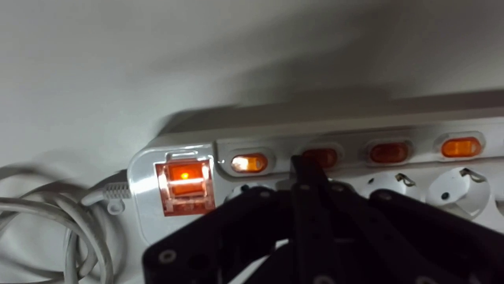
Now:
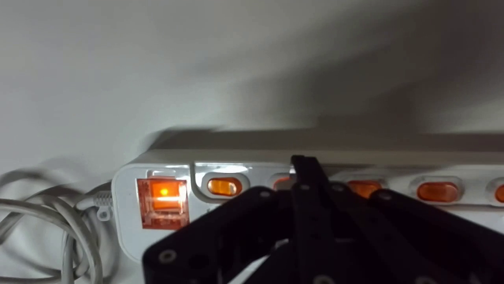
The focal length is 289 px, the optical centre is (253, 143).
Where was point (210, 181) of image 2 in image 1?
[234, 159]
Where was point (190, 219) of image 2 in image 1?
[215, 202]
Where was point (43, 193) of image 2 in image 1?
[41, 189]
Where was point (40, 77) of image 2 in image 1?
[33, 61]
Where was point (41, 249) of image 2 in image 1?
[39, 251]
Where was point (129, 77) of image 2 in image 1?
[136, 58]
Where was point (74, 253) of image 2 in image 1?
[76, 252]
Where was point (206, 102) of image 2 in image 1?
[219, 83]
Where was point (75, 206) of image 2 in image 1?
[79, 201]
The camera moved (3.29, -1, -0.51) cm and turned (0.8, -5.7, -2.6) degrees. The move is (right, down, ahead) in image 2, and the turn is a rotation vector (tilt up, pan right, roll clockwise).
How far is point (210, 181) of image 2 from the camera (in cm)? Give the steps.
Match in image 1: (234, 159)
Lens distortion: small
Without the rotation = (234, 159) rotated by (-0.8, 5.7, 2.6) degrees = (262, 163)
Parallax in x = 262 - 210 = 52 px
Pixels from centre = 262 - 253 = 9 px
Depth = (focal length * move right - pixels from centre * move ahead) / parallax = (289 * 3.29 - 9 * (-0.51)) / 52 = (950.81 - (-4.59)) / 52 = 955.4 / 52 = 18.4 cm
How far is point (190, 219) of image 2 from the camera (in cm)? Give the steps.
Match in image 1: (215, 202)
Lens distortion: small
Without the rotation = (215, 202) rotated by (-0.8, 5.7, 2.6) degrees = (241, 205)
Parallax in x = 241 - 190 = 51 px
Pixels from centre = 241 - 253 = -12 px
Depth = (focal length * move right - pixels from centre * move ahead) / parallax = (289 * 3.29 - (-12) * (-0.51)) / 51 = (950.81 - 6.12) / 51 = 944.69 / 51 = 18.5 cm
